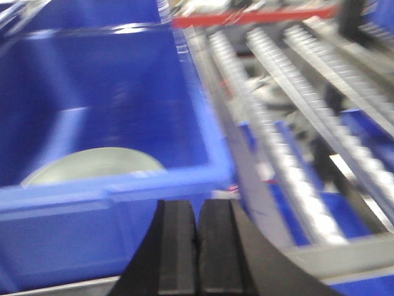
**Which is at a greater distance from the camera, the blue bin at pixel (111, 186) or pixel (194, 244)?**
the blue bin at pixel (111, 186)

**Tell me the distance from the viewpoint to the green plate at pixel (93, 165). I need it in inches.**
approx. 20.3 in

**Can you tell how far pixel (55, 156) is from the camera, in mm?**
approx. 589 mm

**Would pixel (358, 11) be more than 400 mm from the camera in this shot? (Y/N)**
Y

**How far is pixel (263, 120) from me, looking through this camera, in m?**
approx. 0.674 m

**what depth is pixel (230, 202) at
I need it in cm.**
approx. 11.5 cm

